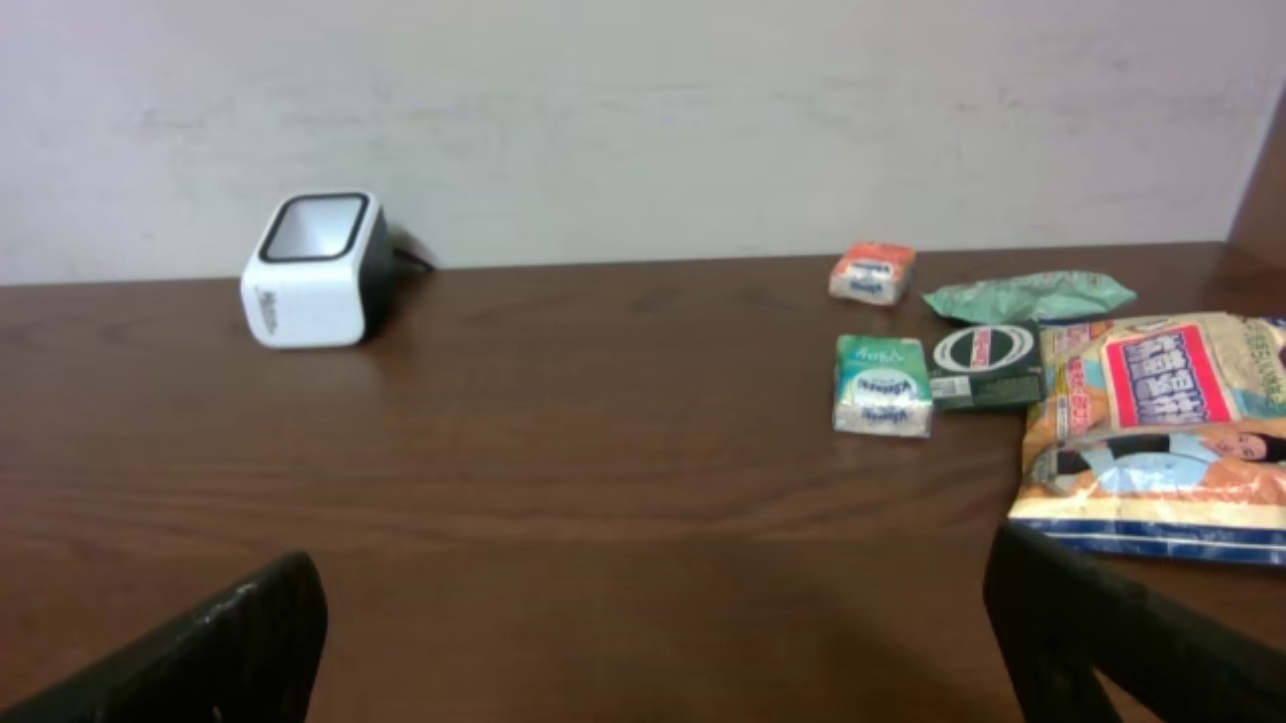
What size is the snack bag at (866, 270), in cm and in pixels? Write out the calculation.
Actual span ≈ 5.6 cm
Endpoints: (836, 265), (907, 278)
Apparent span = sqrt((907 - 836)^2 + (278 - 265)^2) = 72 px
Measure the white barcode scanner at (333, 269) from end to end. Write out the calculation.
Actual span ≈ 11.1 cm
Endpoints: (244, 274), (393, 266)
Apparent span = sqrt((393 - 244)^2 + (274 - 266)^2) = 149 px
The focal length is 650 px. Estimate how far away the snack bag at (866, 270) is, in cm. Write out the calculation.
Distance from the camera = focal length * actual span / apparent span = 650 * 5.6 / 72 = 50.6 cm
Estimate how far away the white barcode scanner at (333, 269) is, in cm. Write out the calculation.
Distance from the camera = focal length * actual span / apparent span = 650 * 11.1 / 149 = 48.4 cm
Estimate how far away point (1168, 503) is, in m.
0.283
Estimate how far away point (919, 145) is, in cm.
56.7
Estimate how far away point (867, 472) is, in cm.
35.4
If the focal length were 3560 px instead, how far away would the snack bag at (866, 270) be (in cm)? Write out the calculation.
Distance from the camera = focal length * actual span / apparent span = 3560 * 5.6 / 72 = 276.9 cm
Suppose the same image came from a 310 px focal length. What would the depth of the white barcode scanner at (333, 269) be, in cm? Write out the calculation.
Distance from the camera = focal length * actual span / apparent span = 310 * 11.1 / 149 = 23.1 cm
